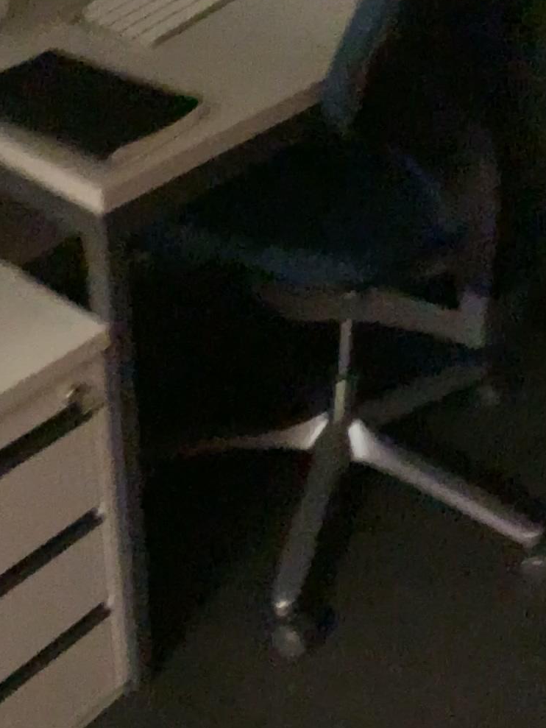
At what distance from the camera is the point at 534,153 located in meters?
1.36

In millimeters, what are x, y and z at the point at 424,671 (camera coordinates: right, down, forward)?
(205, 418, 1597)

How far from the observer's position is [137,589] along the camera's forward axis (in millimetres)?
1464

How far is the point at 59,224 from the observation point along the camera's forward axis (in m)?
1.19

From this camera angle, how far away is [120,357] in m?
1.25

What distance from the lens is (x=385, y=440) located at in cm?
189

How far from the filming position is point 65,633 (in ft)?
4.53

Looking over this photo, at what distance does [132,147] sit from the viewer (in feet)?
3.69

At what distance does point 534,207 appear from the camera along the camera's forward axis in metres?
1.48

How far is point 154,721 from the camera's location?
153 centimetres

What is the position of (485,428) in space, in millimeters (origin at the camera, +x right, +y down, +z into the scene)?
(354, 109, 1967)

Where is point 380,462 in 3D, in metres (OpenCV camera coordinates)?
(0.17, 0.16, 1.86)
